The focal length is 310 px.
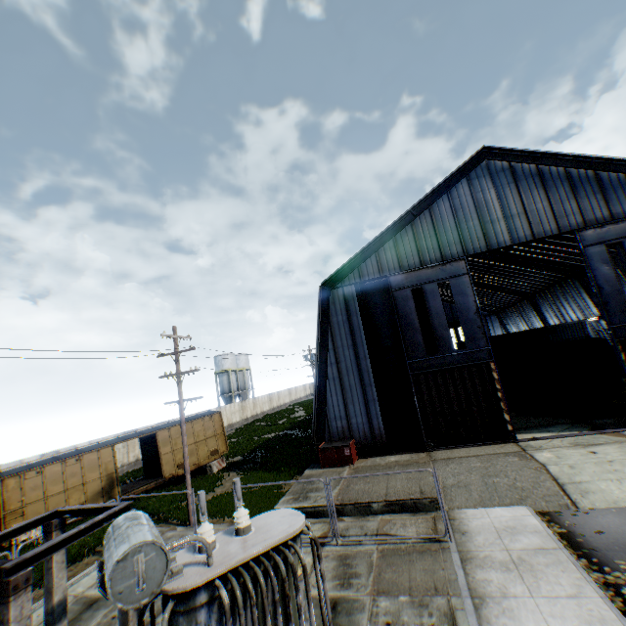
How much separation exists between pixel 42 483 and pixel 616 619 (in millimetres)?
23498

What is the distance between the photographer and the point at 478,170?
63.2 feet

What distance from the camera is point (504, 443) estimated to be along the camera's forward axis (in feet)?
54.5

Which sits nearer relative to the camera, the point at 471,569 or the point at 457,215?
the point at 471,569

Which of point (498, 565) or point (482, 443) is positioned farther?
point (482, 443)

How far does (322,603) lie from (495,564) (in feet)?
16.7

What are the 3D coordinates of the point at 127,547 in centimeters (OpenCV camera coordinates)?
(-269, 339, 454)

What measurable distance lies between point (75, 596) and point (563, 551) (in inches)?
598

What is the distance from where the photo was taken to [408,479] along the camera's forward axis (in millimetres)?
14078

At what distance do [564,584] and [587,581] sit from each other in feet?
1.69

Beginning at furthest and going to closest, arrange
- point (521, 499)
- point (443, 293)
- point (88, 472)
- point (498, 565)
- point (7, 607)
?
point (443, 293), point (88, 472), point (521, 499), point (498, 565), point (7, 607)

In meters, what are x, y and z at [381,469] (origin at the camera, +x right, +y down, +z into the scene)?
(3.55, 8.03, 16.11)

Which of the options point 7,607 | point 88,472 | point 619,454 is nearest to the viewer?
point 7,607

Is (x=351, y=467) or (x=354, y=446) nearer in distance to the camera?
(x=351, y=467)

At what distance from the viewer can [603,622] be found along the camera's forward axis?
629cm

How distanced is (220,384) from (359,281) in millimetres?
48114

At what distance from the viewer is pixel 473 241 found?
61.6 feet

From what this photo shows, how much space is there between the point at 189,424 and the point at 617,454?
24422 millimetres

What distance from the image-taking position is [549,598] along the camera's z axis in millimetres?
7098

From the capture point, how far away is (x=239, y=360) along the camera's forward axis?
66125mm

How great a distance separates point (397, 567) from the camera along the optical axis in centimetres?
905

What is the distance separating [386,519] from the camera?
11.9 metres

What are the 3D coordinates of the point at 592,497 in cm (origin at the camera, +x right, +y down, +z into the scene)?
(985, 650, 1104)
